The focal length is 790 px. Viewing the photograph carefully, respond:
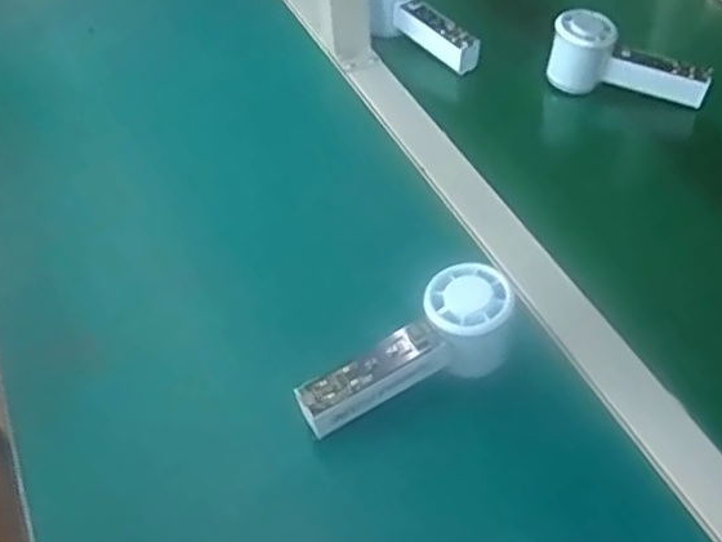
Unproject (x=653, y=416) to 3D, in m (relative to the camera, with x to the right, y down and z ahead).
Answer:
(0.208, 0.102, 0.537)

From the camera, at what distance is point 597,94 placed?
759mm

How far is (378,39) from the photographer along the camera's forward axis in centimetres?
83.2

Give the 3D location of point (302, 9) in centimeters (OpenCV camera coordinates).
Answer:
(-5.9, -28.6, 89.4)

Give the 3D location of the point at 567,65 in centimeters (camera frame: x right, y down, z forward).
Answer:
(20.0, -19.5, 74.4)

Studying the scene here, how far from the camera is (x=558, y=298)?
593mm

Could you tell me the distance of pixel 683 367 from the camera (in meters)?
1.16

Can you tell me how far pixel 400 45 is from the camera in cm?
82.9

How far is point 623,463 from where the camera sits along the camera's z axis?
522mm

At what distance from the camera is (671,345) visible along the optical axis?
1.17 m

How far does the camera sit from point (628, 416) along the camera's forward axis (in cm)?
54.0

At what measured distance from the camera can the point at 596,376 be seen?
0.56m
